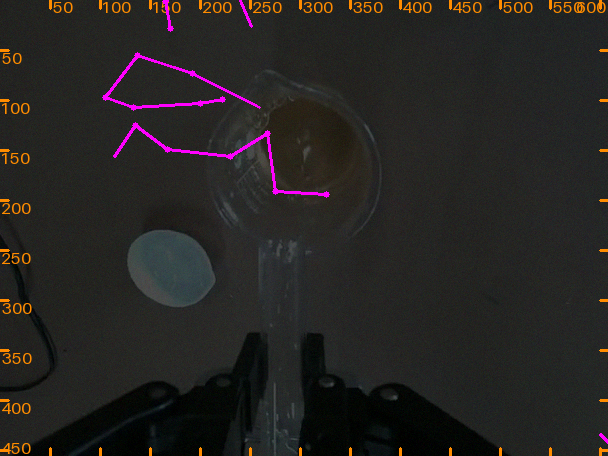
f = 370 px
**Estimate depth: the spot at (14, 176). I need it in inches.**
11.2 inches

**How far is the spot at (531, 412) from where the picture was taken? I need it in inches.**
13.5 inches

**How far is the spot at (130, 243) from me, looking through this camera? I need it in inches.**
11.8 inches

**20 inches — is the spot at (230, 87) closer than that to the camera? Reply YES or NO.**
YES

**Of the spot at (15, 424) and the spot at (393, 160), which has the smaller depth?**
the spot at (393, 160)

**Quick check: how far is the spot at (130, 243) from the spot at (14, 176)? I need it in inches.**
3.9 inches

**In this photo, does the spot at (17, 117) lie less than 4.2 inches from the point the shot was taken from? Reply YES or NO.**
NO

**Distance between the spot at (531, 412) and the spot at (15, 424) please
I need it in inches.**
21.7 inches

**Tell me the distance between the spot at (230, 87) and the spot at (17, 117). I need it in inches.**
6.3 inches

